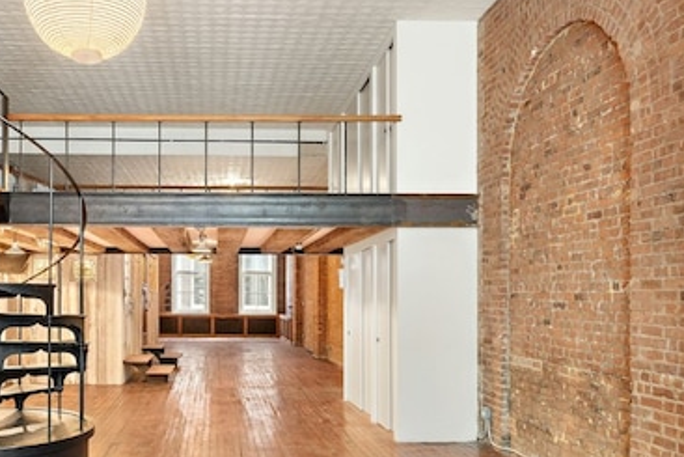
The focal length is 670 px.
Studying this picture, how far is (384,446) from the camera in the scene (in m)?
6.30

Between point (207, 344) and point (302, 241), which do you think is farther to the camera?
point (207, 344)

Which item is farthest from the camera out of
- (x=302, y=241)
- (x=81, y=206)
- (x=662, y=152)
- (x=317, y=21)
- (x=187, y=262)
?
(x=187, y=262)

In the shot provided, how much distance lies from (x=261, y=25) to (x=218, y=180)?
7038mm

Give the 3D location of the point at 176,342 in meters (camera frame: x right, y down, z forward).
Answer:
(-5.00, 3.42, 19.47)

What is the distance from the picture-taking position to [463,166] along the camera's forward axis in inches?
273

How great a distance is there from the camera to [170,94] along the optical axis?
892cm

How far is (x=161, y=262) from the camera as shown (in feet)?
69.8

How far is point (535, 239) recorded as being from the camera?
19.1 feet

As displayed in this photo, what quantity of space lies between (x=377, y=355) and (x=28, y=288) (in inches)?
159

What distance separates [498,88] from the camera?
6519mm

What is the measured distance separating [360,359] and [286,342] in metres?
11.5

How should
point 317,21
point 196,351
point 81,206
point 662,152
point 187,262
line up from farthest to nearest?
1. point 187,262
2. point 196,351
3. point 317,21
4. point 81,206
5. point 662,152

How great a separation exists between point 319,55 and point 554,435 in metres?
4.67

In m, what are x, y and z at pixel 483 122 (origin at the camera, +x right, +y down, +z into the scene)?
(1.33, -1.00, 6.85)

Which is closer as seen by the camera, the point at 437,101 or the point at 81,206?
the point at 81,206

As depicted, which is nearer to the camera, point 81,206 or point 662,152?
point 662,152

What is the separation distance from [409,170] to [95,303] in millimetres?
5902

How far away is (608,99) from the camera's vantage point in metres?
4.97

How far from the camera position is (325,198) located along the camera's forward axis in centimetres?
664

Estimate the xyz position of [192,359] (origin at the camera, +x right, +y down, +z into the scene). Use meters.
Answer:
(-3.35, 2.93, 14.52)

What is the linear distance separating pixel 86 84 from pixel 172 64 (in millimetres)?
1441

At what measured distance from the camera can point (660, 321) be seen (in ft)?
13.6
